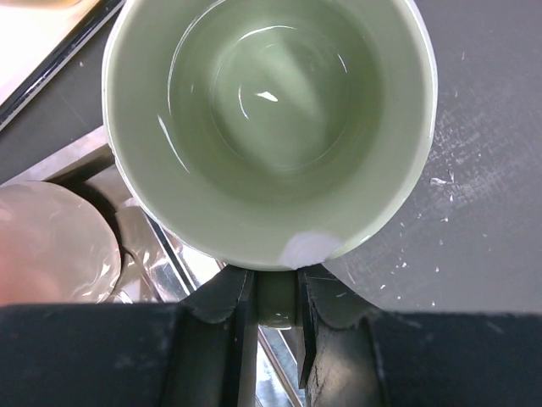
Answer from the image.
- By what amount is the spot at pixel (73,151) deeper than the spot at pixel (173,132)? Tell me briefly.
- I'd say 6.4cm.
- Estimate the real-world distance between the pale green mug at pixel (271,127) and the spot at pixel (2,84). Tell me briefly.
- 15.2cm or so.
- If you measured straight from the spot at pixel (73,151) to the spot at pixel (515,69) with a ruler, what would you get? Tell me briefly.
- They're about 22.9cm apart.
